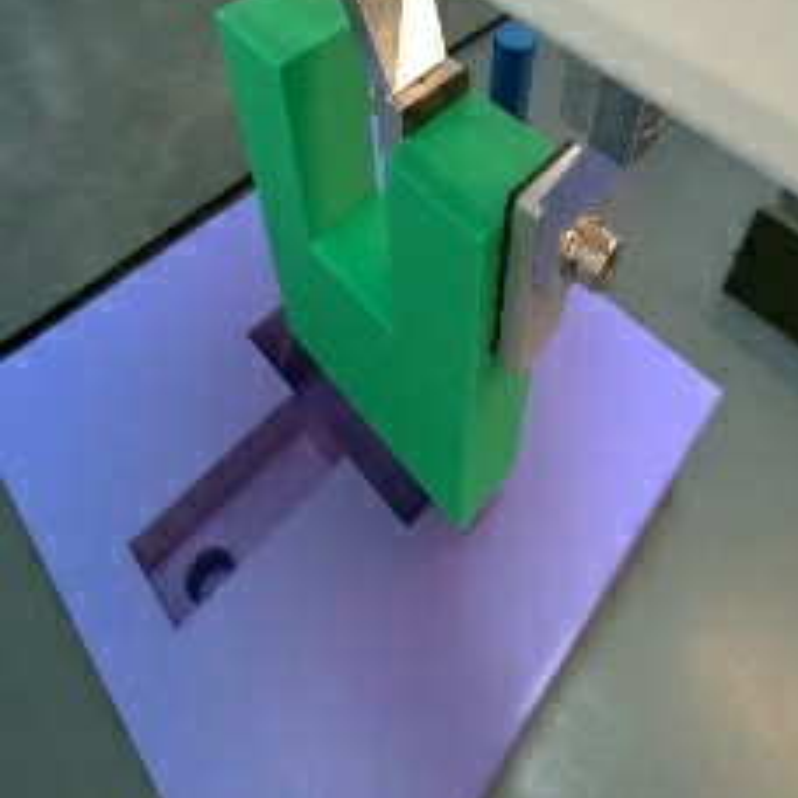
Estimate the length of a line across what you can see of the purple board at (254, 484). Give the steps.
True span ≈ 23.8 cm
Edges: (29, 349), (557, 666)
Span in the image = √((557 − 29)² + (666 − 349)²) = 616 px
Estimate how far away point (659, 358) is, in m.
0.246
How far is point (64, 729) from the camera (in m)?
0.215
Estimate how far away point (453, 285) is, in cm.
12.8
